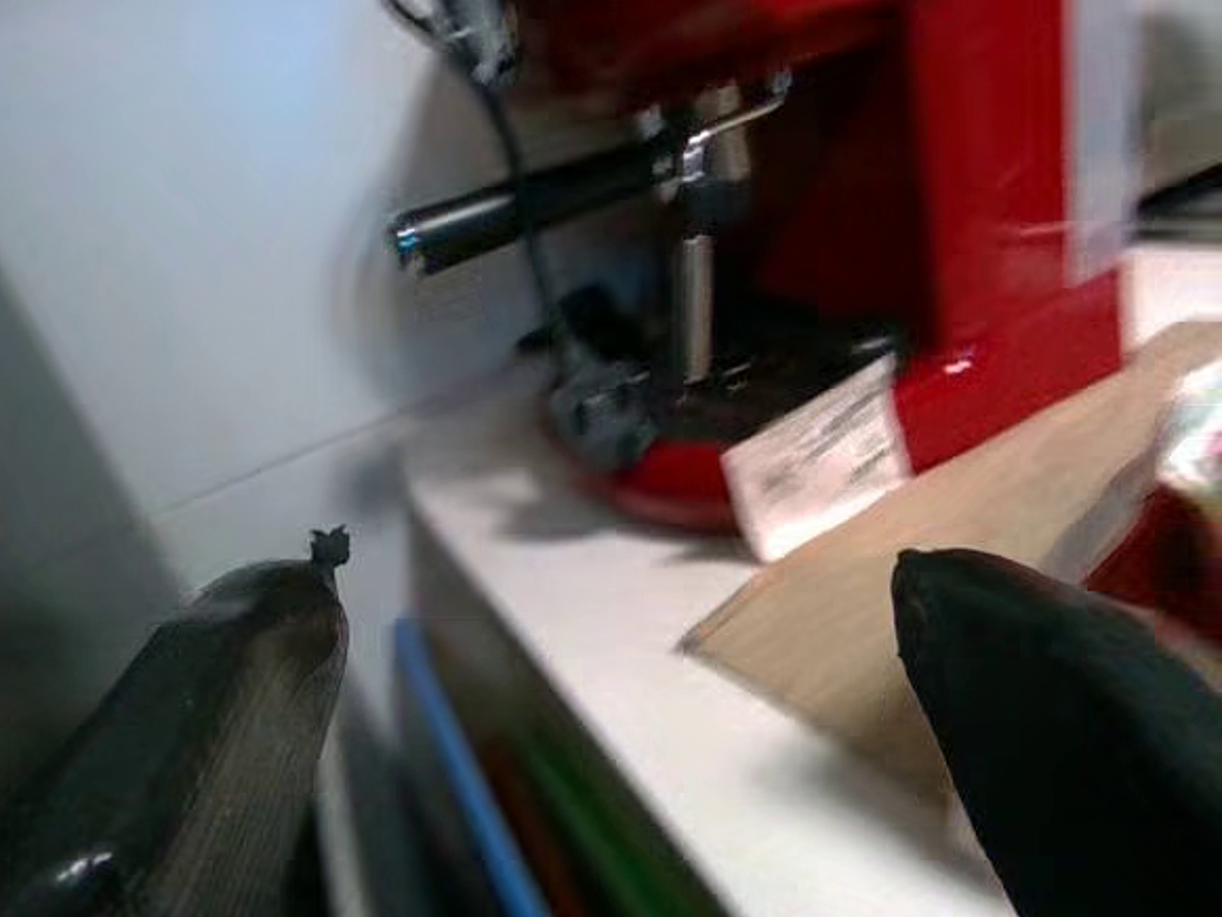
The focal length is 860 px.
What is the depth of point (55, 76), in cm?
40.0
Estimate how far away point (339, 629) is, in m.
0.10
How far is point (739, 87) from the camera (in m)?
0.32
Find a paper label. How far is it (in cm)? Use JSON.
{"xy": [827, 459], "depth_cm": 32.8}
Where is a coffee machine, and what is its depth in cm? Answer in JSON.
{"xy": [939, 249], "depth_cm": 34.4}
